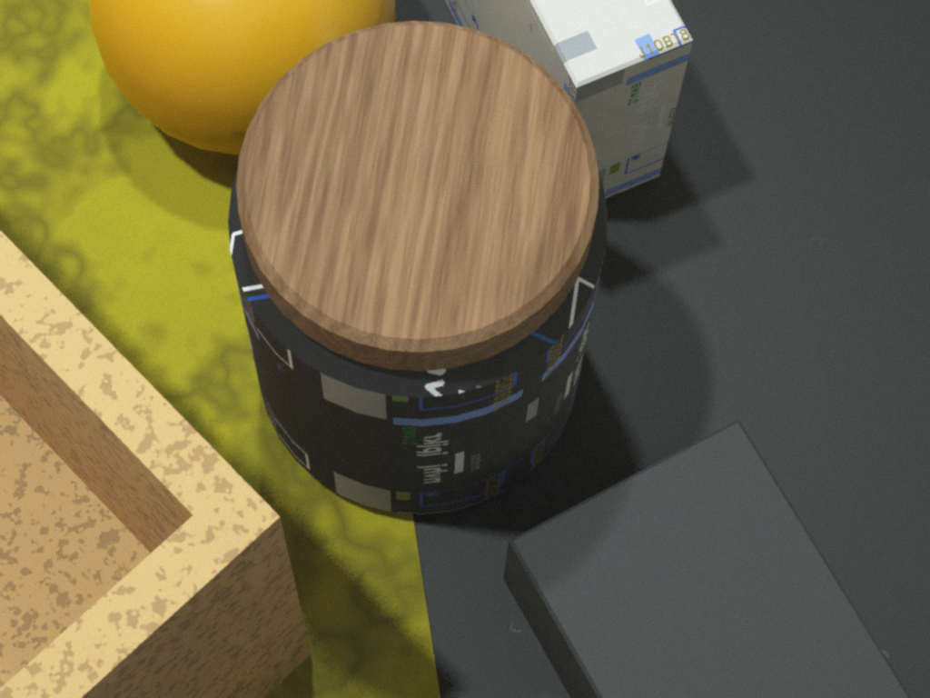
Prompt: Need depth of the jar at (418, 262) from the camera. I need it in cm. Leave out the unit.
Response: 42.5

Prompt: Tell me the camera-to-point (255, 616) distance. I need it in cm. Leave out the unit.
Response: 44.2

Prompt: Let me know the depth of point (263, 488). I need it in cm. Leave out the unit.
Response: 52.6

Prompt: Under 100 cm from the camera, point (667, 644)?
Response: yes

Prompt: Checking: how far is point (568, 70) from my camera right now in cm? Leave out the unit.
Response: 48.4

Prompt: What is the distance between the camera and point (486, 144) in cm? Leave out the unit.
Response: 43.4

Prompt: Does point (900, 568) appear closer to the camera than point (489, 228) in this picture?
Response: no

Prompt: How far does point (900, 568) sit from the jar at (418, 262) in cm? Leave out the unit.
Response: 16.6

